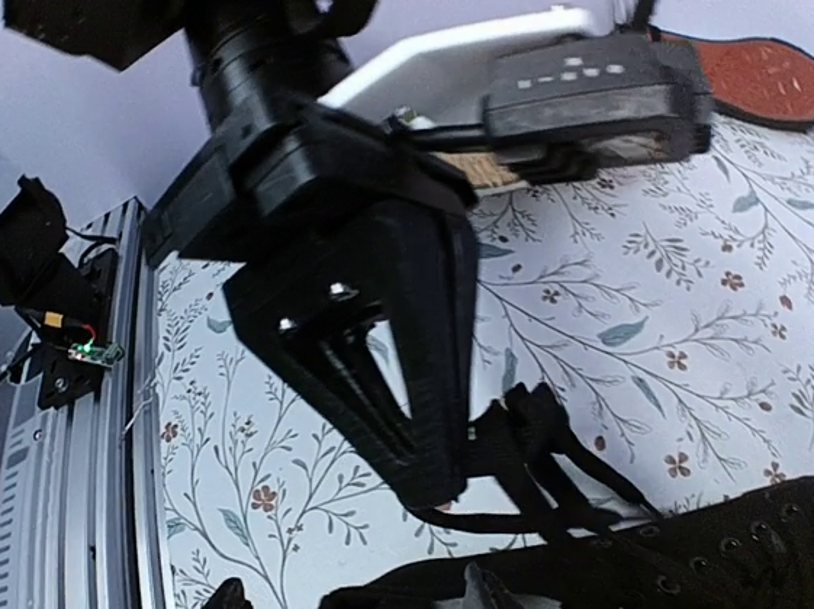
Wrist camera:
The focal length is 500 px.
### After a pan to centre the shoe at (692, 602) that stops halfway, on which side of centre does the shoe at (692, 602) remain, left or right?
Right

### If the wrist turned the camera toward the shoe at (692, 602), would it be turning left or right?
Right

